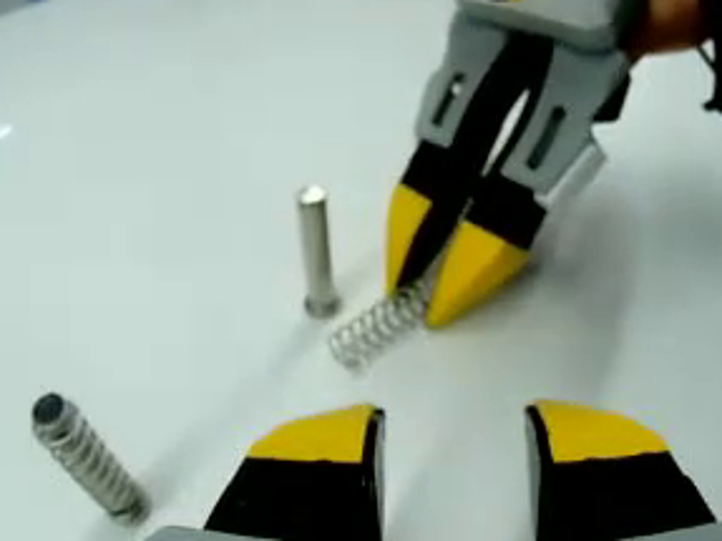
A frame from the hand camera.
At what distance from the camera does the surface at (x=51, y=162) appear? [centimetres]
33.7 centimetres
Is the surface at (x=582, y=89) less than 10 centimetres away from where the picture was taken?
no
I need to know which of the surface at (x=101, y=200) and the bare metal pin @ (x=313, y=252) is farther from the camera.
the surface at (x=101, y=200)
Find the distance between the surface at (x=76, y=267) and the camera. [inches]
10.0 inches
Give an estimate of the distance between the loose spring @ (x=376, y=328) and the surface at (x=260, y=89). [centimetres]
28.3 centimetres
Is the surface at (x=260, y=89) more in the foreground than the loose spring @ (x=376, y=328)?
no
